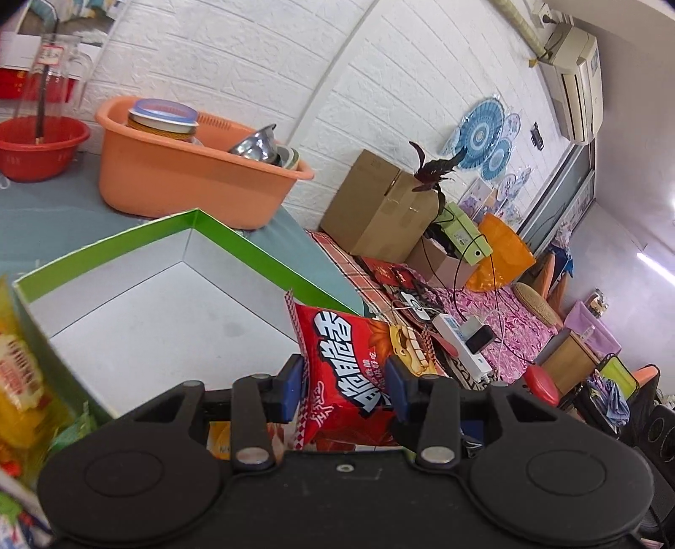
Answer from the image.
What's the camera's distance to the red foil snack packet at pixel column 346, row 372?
5.5 inches

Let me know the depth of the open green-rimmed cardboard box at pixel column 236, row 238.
11.4 inches

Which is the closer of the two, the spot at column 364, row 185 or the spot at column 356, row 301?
The spot at column 356, row 301

